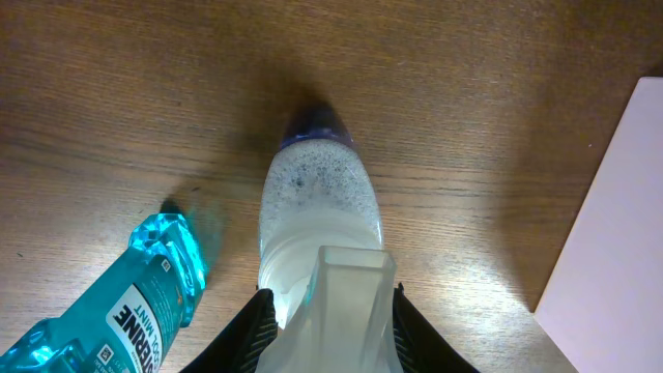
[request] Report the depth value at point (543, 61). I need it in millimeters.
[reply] ~200 millimeters
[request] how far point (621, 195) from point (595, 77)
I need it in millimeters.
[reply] ~74 millimeters
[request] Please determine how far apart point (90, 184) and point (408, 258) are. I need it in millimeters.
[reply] ~225 millimeters
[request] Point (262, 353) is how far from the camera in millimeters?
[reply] ~75 millimeters
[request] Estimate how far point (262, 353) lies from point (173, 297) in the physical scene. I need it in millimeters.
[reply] ~142 millimeters
